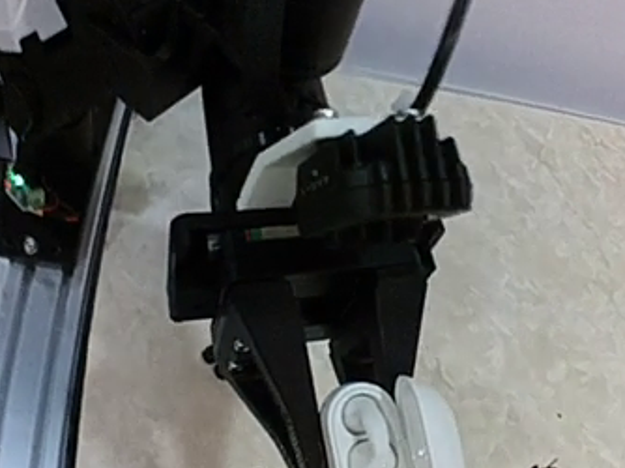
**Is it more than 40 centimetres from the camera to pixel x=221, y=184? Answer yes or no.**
no

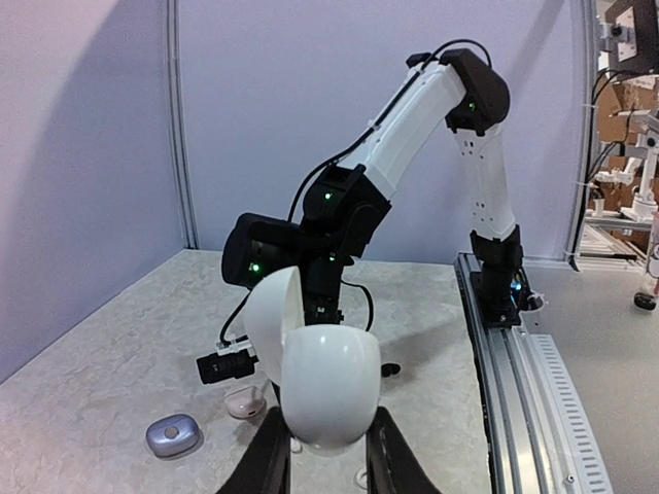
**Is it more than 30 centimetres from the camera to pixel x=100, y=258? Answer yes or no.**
yes

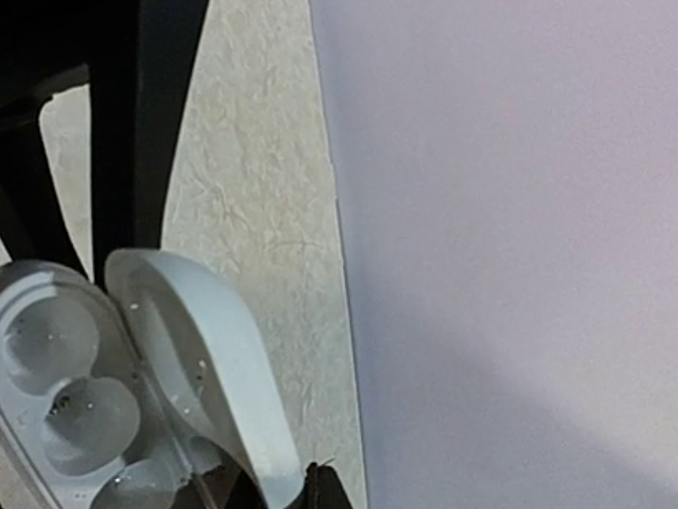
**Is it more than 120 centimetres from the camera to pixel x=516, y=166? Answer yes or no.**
no

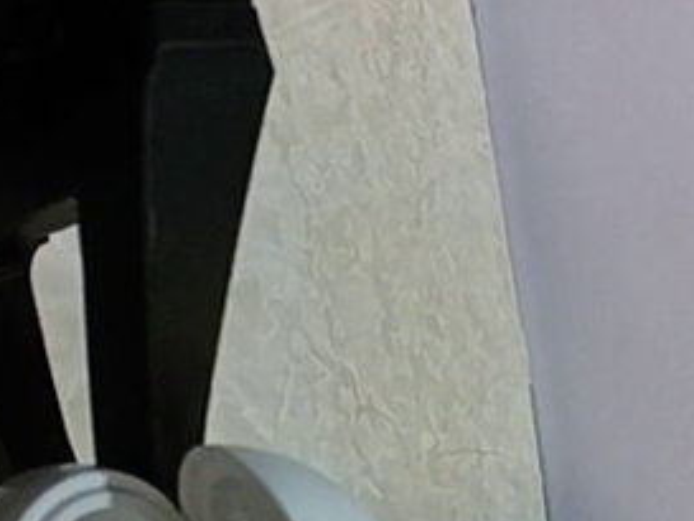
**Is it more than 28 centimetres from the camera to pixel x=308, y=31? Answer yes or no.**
yes

